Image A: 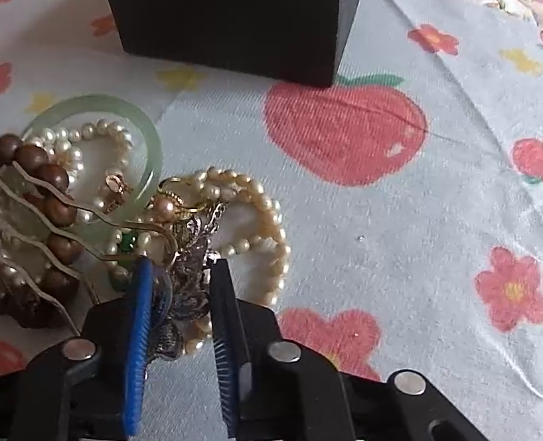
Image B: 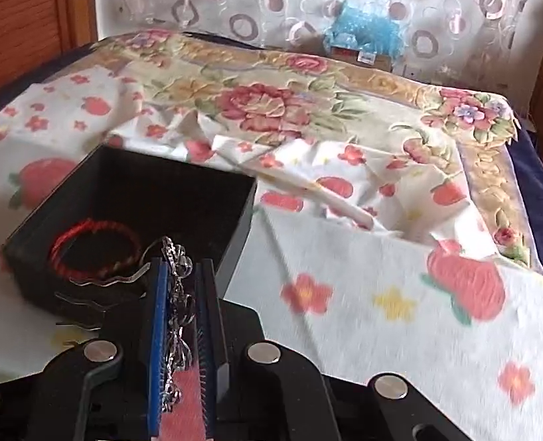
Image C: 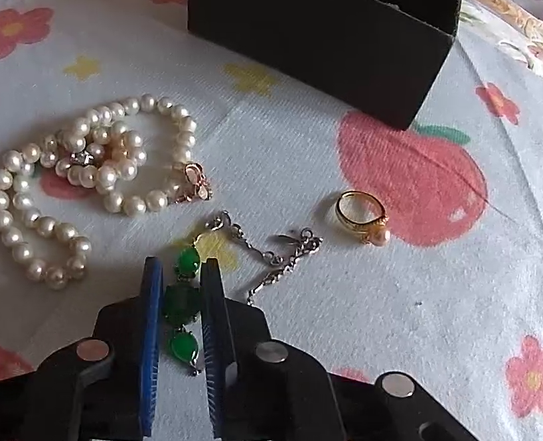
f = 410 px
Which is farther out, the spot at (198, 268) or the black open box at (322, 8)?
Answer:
black open box at (322, 8)
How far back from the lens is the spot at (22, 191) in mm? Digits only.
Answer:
130
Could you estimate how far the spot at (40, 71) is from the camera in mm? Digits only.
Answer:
166
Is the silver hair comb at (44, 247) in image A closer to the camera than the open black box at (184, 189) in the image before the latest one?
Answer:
Yes
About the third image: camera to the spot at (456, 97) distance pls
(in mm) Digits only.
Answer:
215
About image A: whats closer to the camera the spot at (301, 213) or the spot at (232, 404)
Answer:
spot at (232, 404)
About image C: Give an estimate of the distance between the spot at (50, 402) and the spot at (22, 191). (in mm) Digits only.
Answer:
98
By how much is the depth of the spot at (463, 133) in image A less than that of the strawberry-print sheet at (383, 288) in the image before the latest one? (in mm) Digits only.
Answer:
113
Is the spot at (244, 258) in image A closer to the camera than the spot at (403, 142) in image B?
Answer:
Yes
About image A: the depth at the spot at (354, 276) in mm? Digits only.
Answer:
144
